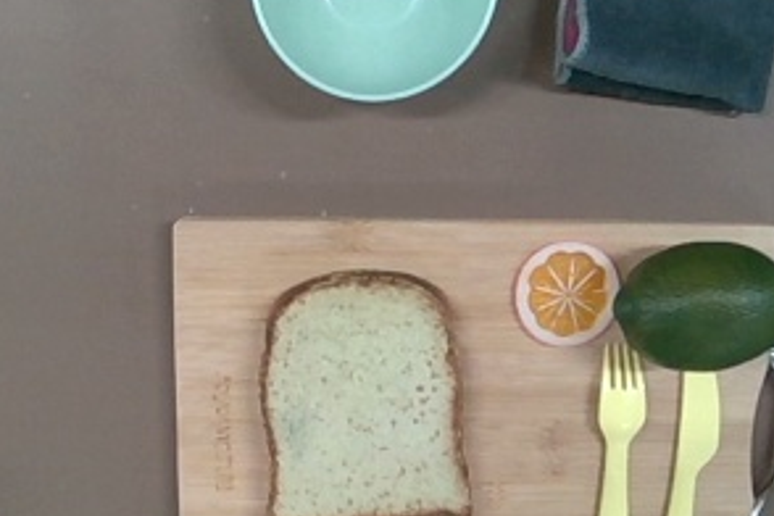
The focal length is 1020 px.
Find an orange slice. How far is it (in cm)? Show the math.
Position in the image: (569, 283)
Endpoints: (566, 243), (566, 346)
Size in pixels = 346 - 243 = 103 px
Real size ≈ 5.6 cm
Distance = focal length × real size / size in pixels = 1020 × 5.6 / 103 = 55.5 cm
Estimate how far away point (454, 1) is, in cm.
51.2
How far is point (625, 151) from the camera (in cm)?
55.4
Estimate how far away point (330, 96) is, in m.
0.552
